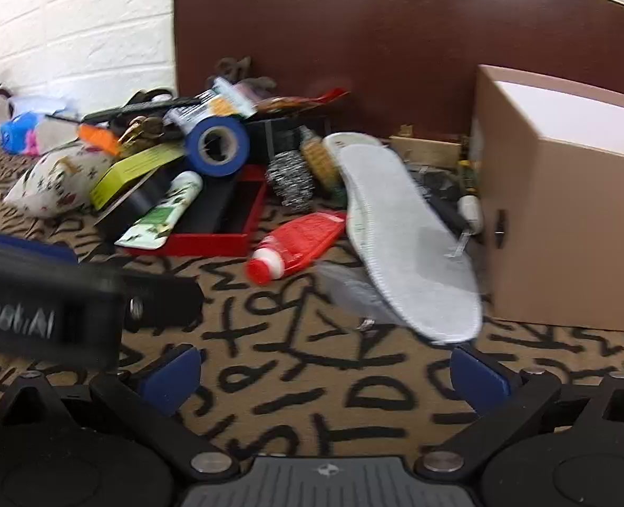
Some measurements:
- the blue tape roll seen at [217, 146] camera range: 36 cm
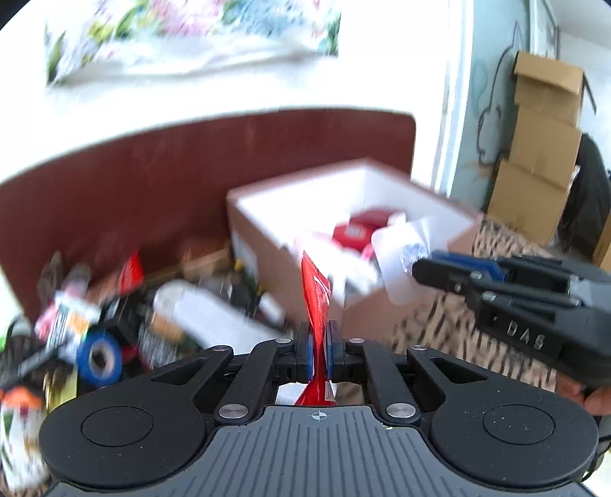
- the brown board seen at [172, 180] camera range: 36 cm
